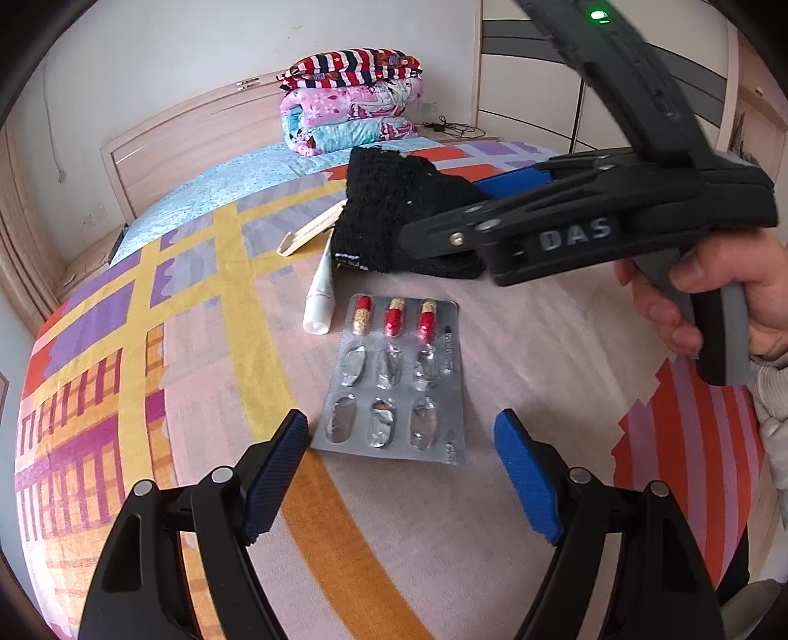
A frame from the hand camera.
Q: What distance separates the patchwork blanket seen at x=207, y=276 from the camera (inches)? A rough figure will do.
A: It's roughly 7 inches from the lens.
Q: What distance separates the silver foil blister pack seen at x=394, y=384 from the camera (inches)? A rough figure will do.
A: It's roughly 5 inches from the lens.
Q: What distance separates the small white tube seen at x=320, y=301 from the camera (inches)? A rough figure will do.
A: It's roughly 6 inches from the lens.
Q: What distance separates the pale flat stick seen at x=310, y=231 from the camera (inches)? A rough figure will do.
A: It's roughly 7 inches from the lens.
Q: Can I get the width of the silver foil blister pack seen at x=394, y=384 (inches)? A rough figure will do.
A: Around 2 inches across.
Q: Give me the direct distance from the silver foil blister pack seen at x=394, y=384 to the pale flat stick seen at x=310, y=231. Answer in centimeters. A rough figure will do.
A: About 12 centimeters apart.
